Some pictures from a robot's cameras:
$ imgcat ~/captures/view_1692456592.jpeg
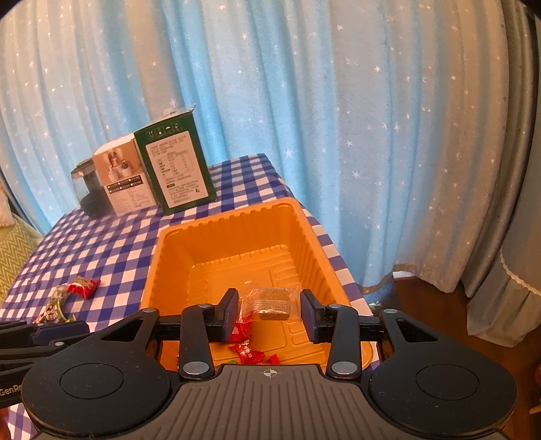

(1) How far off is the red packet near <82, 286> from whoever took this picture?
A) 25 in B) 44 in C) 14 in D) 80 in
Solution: C
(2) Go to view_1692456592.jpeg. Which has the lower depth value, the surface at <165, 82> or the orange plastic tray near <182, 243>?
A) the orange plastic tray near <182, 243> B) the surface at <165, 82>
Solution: A
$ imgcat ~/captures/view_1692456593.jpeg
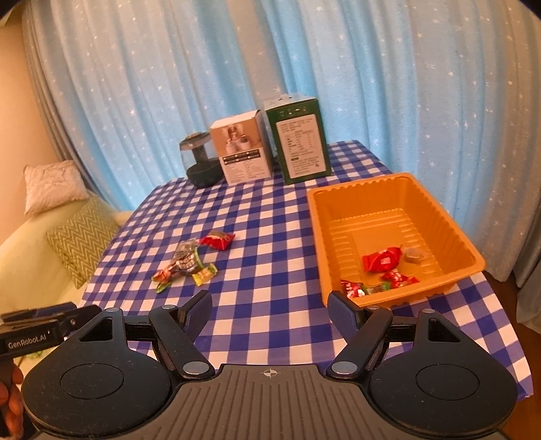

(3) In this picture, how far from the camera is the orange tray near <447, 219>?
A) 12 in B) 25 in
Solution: A
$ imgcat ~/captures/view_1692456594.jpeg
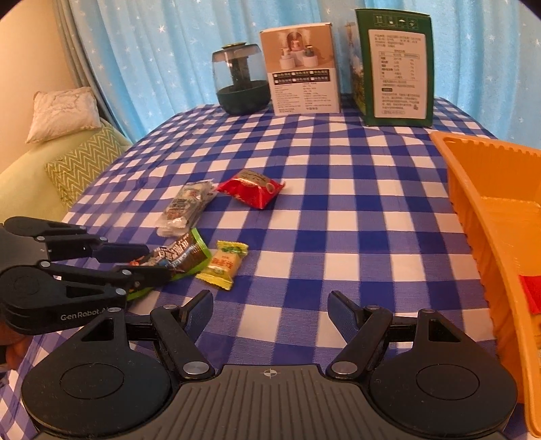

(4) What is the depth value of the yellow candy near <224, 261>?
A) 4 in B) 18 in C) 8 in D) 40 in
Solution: C
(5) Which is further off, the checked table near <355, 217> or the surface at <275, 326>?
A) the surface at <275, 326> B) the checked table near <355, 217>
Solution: B
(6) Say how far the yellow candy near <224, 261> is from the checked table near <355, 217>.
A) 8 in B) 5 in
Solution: B
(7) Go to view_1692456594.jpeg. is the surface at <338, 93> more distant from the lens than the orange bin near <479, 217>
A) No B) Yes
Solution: B
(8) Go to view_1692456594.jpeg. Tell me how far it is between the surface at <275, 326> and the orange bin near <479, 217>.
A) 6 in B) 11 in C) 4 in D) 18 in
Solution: A
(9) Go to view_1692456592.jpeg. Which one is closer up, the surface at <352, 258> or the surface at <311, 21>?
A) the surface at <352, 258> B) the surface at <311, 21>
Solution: B
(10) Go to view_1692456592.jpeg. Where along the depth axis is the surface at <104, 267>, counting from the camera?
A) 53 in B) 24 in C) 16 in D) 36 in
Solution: C
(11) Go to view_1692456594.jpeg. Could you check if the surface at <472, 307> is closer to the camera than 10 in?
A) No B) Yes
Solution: B
